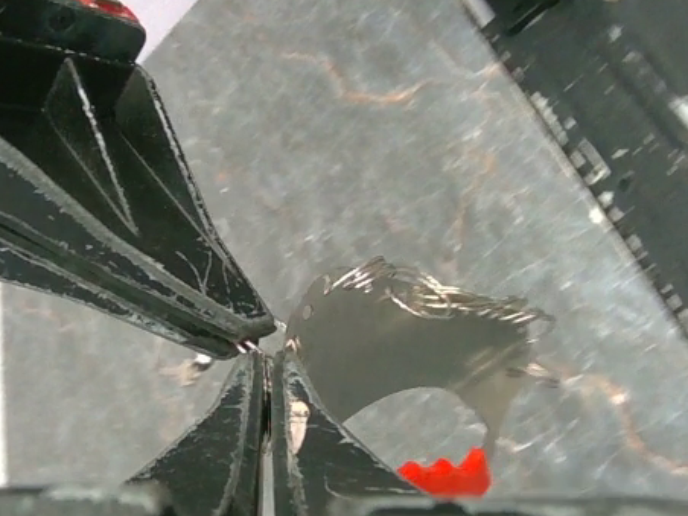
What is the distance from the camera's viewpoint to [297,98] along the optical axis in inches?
23.99

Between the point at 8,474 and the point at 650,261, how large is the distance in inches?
28.17

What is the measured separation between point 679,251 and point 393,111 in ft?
0.791

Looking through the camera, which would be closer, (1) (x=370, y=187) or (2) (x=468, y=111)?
(2) (x=468, y=111)

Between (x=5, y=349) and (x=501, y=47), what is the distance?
2.329 feet

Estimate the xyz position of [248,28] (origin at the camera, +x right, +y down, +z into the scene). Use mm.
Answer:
(-101, -240, 692)

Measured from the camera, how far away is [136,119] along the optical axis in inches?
6.72

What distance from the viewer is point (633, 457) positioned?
0.358 metres

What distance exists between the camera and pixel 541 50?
46.7cm

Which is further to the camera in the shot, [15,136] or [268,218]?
[268,218]

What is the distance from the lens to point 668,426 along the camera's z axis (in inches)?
13.91

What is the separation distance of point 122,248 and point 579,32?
400mm

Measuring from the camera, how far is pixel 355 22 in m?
0.592

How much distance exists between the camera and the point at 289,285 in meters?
0.546

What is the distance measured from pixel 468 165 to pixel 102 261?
1.219 feet

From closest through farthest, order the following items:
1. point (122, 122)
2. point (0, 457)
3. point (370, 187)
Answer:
point (122, 122) < point (370, 187) < point (0, 457)

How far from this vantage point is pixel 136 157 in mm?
169

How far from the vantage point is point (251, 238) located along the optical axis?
1.943 feet

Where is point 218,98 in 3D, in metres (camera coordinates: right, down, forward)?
(-0.133, -0.168, 0.689)

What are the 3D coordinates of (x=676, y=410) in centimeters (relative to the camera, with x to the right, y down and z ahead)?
(17.0, 7.9, 35.3)

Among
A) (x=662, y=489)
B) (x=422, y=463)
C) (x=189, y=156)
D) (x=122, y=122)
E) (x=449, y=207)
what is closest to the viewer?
(x=122, y=122)

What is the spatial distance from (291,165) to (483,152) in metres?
0.185

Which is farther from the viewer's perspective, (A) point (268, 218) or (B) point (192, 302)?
(A) point (268, 218)
